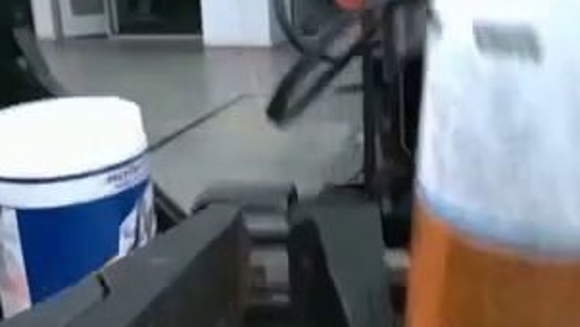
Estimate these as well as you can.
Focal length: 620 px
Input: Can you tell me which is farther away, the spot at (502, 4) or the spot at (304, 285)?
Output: spot at (304, 285)
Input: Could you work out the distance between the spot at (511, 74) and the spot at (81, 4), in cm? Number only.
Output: 583.2
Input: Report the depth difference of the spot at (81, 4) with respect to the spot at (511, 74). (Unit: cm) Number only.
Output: 538.3
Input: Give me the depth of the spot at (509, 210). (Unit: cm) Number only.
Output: 11.1
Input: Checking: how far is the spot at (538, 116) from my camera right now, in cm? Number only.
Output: 10.4
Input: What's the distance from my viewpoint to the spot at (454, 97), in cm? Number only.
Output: 11.2
